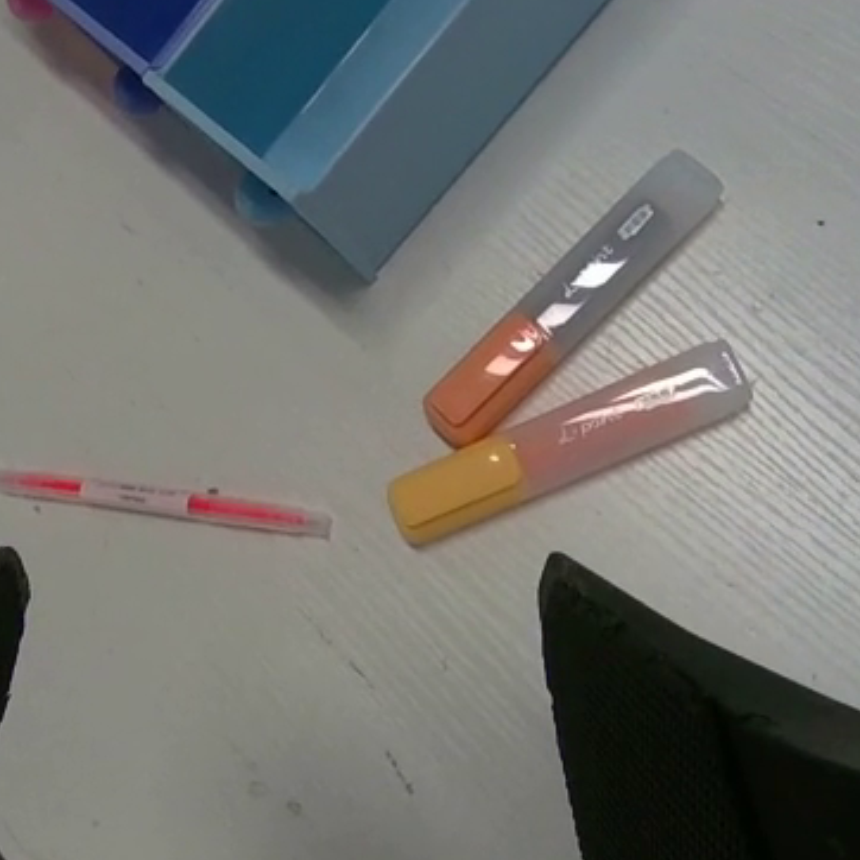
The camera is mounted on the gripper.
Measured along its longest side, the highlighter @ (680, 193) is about 4.7 inches.
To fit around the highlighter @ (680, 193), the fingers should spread 0.9 inches.
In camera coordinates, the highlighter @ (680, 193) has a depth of 11.6 inches.
